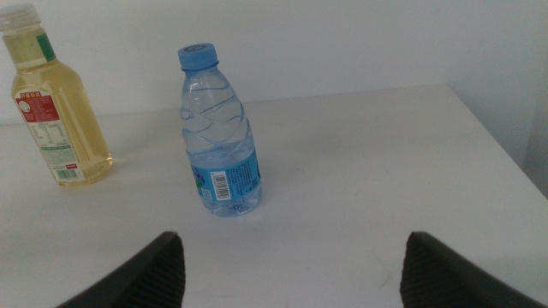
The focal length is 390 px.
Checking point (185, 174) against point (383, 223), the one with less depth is point (383, 223).
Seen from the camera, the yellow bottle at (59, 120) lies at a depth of 432 millimetres.
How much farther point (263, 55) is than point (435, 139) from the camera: 134 millimetres.
